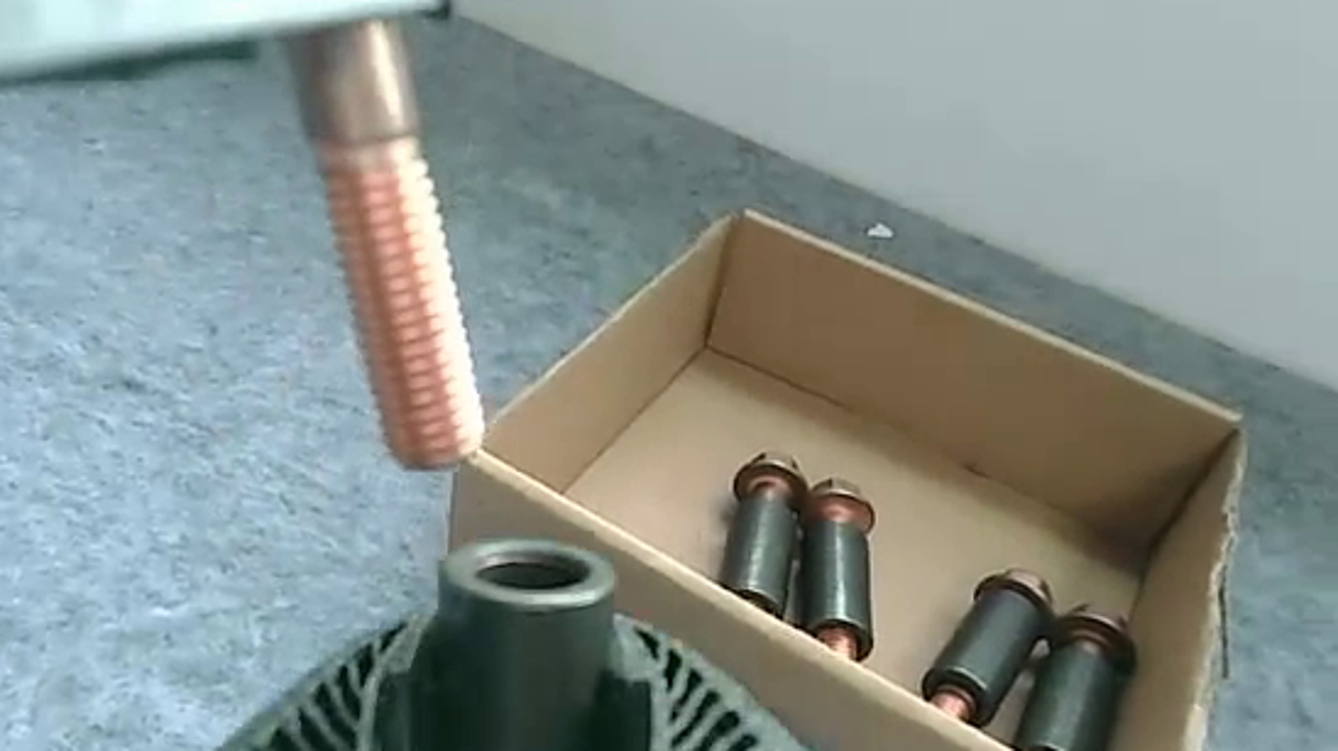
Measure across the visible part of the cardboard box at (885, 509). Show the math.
Actual span ≈ 16.7 cm
Opposite edges: (622, 310), (1199, 747)
Span in the image = √((1199 − 622)² + (747 − 310)²) = 724 px
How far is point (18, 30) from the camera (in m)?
0.06
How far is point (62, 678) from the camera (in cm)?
24.4
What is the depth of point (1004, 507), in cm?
33.0
